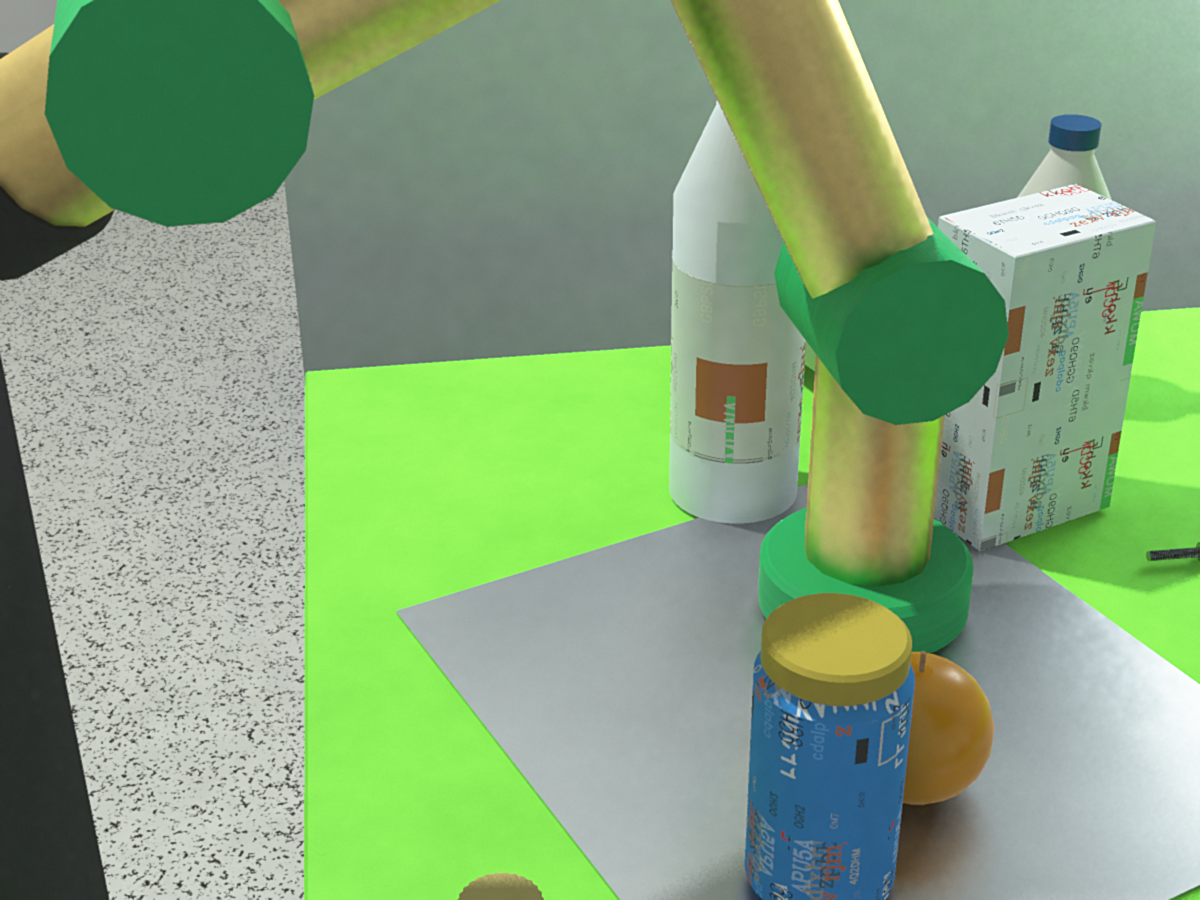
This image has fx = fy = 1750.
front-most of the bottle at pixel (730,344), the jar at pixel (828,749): the jar
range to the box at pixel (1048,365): 94 cm
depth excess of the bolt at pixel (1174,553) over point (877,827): 26 cm
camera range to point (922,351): 81 cm
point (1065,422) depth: 97 cm
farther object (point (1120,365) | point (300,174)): point (300,174)
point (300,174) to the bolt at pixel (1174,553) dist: 70 cm
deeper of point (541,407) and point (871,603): point (541,407)
